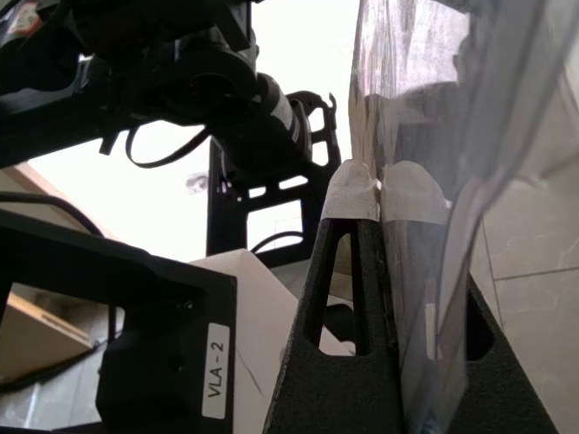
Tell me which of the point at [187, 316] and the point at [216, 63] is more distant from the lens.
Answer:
The point at [216, 63]
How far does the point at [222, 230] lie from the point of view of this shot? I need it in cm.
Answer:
Approximately 55cm
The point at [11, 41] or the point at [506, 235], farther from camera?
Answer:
The point at [506, 235]
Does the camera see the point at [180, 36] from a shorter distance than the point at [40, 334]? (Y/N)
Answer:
Y
